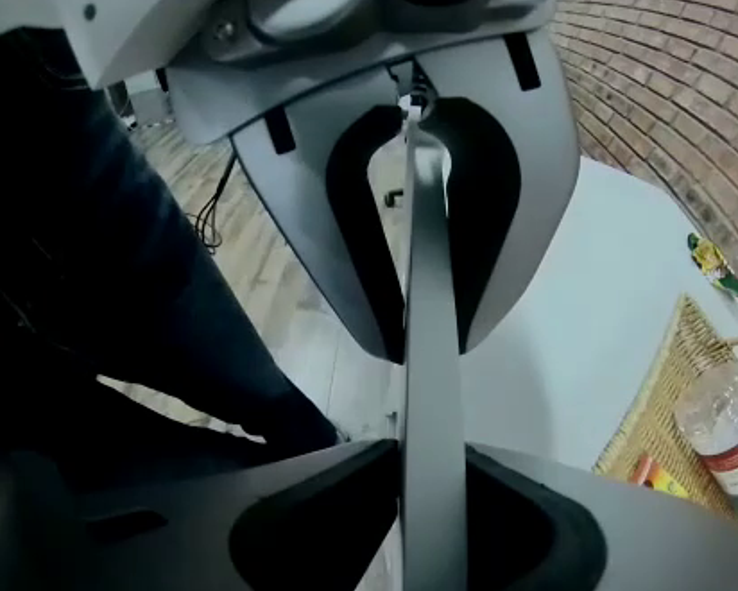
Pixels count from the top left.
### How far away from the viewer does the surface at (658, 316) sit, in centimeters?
The camera is 19.7 cm from the surface at (658, 316).

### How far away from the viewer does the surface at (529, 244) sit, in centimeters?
The camera is 9.1 cm from the surface at (529, 244).

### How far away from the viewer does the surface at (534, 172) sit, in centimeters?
The camera is 7.9 cm from the surface at (534, 172).

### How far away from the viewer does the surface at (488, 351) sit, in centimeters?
The camera is 18.3 cm from the surface at (488, 351).

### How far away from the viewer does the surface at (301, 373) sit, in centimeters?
The camera is 92.1 cm from the surface at (301, 373).

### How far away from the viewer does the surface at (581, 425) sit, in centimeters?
The camera is 14.4 cm from the surface at (581, 425).

